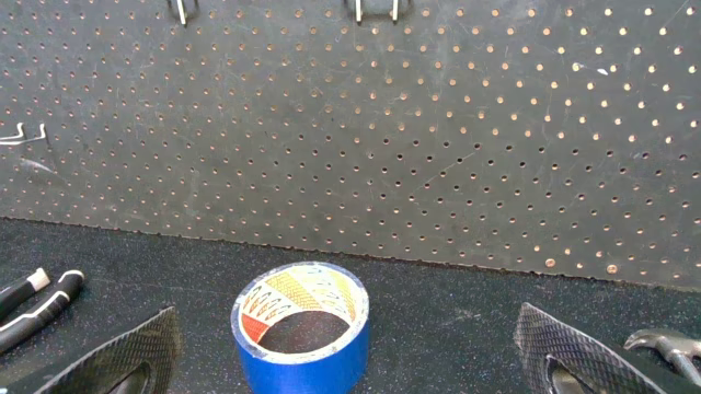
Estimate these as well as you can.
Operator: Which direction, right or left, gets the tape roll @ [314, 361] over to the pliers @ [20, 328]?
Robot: left
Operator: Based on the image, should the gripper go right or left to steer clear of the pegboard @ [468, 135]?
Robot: left
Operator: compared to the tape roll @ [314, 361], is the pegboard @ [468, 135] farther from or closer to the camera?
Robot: farther
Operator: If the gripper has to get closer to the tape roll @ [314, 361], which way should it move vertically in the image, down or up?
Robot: down
